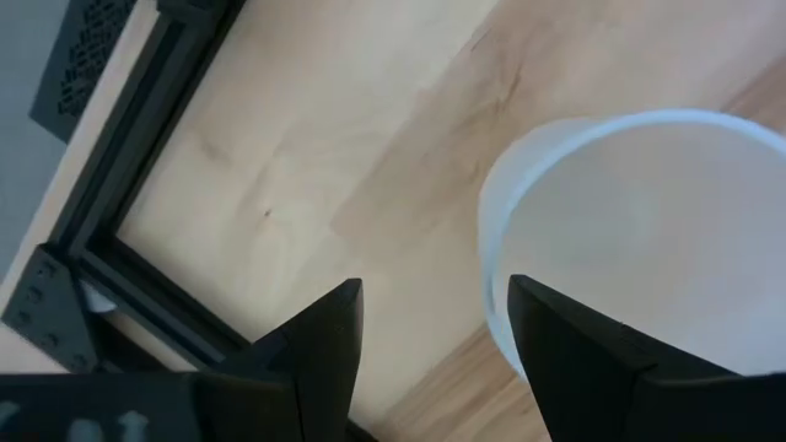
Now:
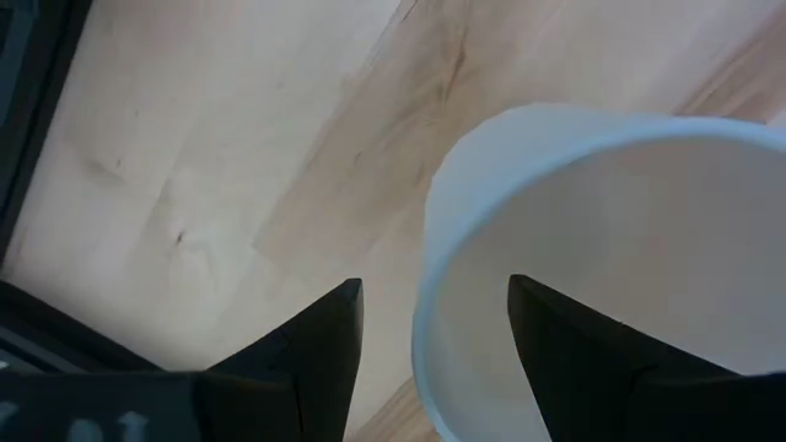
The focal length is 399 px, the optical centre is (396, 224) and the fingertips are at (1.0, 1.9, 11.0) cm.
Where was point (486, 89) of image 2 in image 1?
[536, 105]
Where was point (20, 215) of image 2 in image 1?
[143, 186]
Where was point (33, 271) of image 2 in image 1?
[144, 231]
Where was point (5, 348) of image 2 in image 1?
[113, 290]
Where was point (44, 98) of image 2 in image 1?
[186, 92]
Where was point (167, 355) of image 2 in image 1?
[238, 317]
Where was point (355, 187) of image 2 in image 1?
[421, 180]
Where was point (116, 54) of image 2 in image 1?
[244, 62]
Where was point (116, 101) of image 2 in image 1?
[237, 98]
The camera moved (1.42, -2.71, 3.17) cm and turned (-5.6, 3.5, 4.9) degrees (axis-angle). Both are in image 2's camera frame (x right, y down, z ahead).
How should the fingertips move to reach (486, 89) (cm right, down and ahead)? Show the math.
Match in image 1: (536, 105)
Lens distortion: small
Without the rotation = (536, 105) rotated by (5.6, -3.5, -4.9) degrees = (501, 53)
Shift in y = 53 - 89 = -36 px
Pixels from centre = 53 - 224 = -171 px
Depth = (focal length * move down - pixels from centre * move ahead) / shift = (399 * (-2.71) - (-171) * 3.17) / (-36) = (-1081.29 - (-542.07)) / (-36) = -539.22 / (-36) = 15.0 cm
Right of the camera = (x - centre x) * depth / focal length = (486 - 396) * 15.0 / 399 = 3.4 cm
Down from the camera = (y - centre y) * depth / focal length = (89 - 224) * 15.0 / 399 = -5.1 cm
From the fingertips = (right, down, depth) - fingertips = (3.4, -5.1, 15.0) - (1.0, 1.9, 11.0) = (2.4, -7.0, 4.0) cm
Would closing now pinch that exact spot? no
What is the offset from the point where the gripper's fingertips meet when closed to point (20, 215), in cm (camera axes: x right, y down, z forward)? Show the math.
Match in image 1: (143, 186)
Lens distortion: small
Without the rotation = (143, 186) rotated by (5.6, -3.5, -4.9) degrees = (100, 168)
Shift in x = 100 - 20 = 80 px
Pixels from centre = 100 - 396 = -296 px
Depth = (focal length * move right - pixels from centre * move ahead) / shift = (399 * 1.42 - (-296) * 3.17) / 80 = (566.58 - (-938.32)) / 80 = 1504.9 / 80 = 18.8 cm
Right of the camera ~ -18.0 cm
Down from the camera ~ -0.5 cm
From the fingertips = (right, down, depth) - fingertips = (-18.0, -0.5, 18.8) - (1.0, 1.9, 11.0) = (-19.0, -2.4, 7.8) cm
Would closing now pinch that exact spot? no
